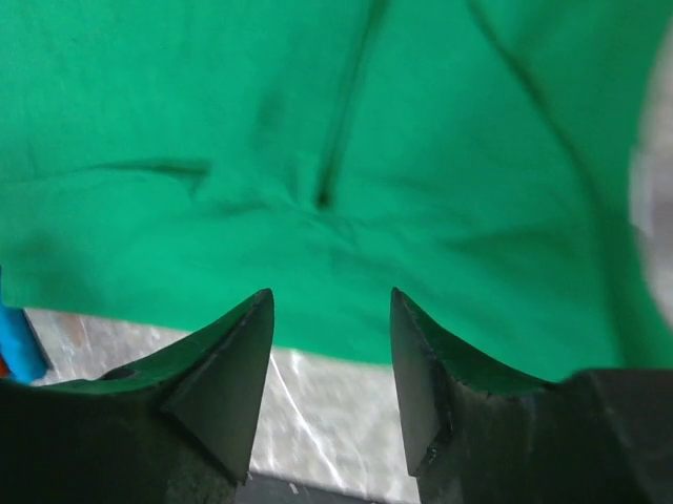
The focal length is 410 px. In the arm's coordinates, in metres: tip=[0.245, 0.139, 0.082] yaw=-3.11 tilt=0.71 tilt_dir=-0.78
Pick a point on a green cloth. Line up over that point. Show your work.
Green cloth: pixel (330, 152)
Going straight down, the gripper lands at: (409, 241)
Gap right in the image ≈ -0.044 m
Gap up in the image ≈ 0.040 m
Image right, in the arm's axes = (cos(yaw), sin(yaw)) = (cos(-3.11), sin(-3.11)) = (-1.000, -0.032)
Image up, in the arm's axes = (-sin(yaw), cos(yaw)) = (0.032, -1.000)
Move = gap right · image right + gap up · image up = -0.044 · (-1.000, -0.032) + 0.040 · (0.032, -1.000) = (0.045, -0.039) m
Target = tip + move = (0.245, 0.139) + (0.045, -0.039) = (0.290, 0.100) m
Distance to move = √(0.045² + (-0.039)²) = 0.060 m
Already lined up (within 0.02 m)? 0.060 ≥ 0.02, so no
